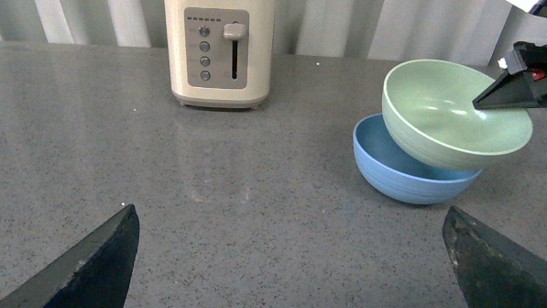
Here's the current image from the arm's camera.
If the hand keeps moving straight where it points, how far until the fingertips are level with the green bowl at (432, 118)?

30.8 cm

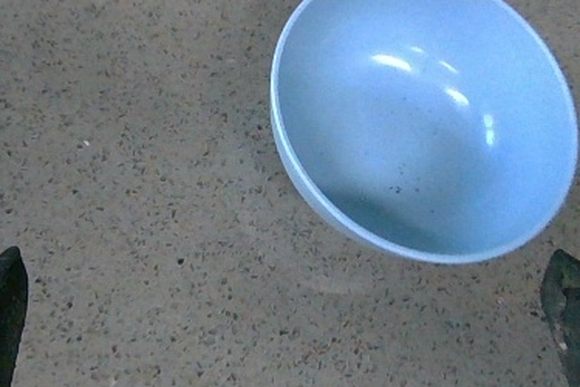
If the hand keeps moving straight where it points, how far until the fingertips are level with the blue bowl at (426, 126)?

19.3 cm

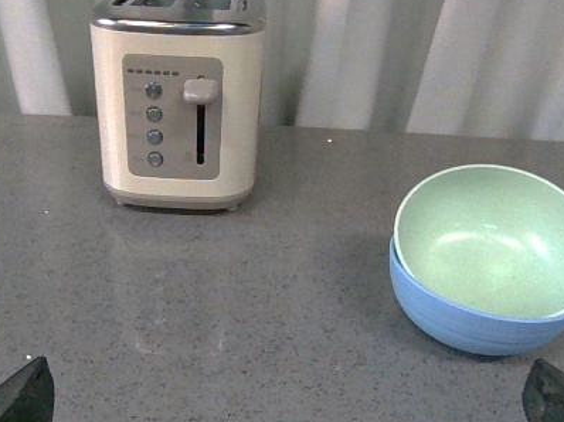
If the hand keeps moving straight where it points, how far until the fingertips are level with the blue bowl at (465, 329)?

20.8 cm

